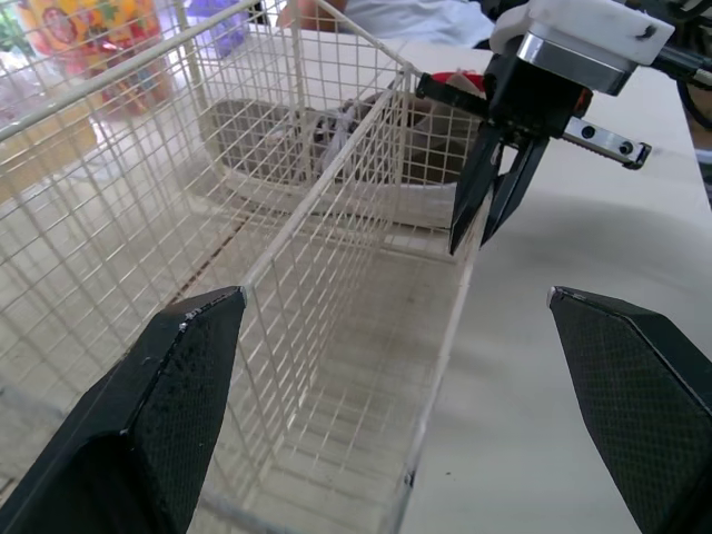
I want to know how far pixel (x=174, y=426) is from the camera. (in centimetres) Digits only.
6.5
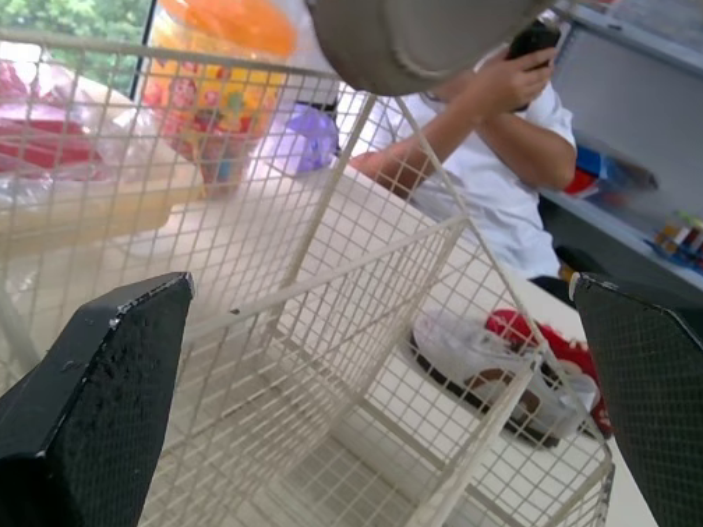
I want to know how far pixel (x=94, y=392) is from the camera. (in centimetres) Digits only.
6.3
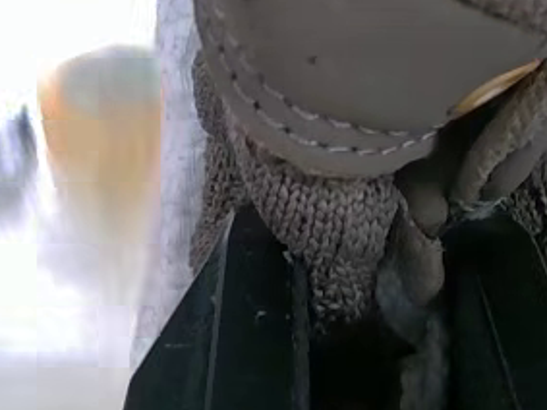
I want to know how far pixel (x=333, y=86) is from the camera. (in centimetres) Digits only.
6.0
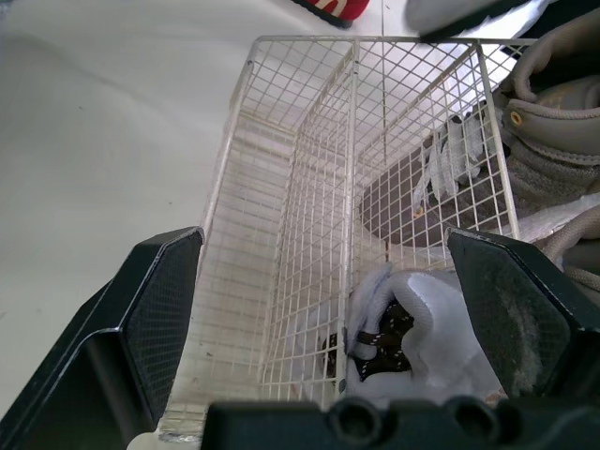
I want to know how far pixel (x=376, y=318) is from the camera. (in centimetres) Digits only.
14.8
